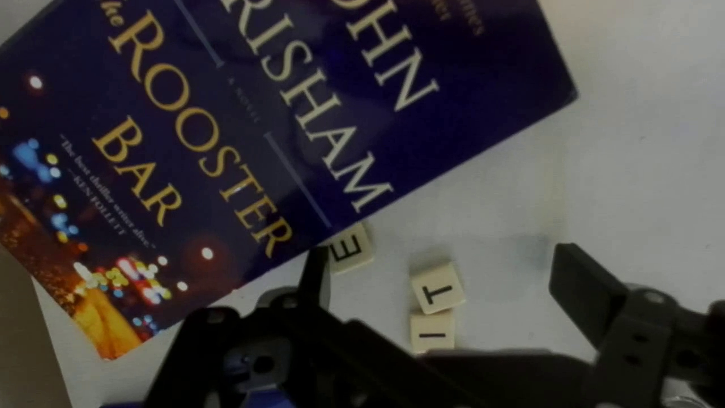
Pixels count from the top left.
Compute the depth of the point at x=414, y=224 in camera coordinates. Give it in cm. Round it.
I'd estimate 16 cm.
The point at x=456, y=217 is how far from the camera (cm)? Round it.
16 cm or so.
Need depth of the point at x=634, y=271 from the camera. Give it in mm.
Roughly 163 mm.
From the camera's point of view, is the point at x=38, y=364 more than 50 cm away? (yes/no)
no
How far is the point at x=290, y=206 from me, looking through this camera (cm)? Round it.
Roughly 14 cm.
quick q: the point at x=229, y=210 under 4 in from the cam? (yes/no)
no
